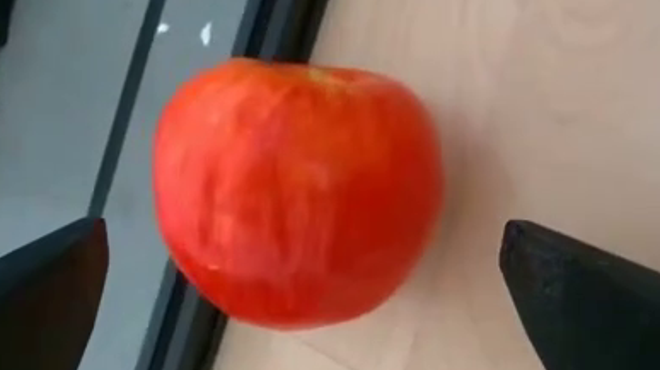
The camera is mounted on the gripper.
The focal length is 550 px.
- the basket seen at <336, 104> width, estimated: Not found
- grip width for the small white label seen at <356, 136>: Small white label not found
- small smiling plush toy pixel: No small smiling plush toy in this image
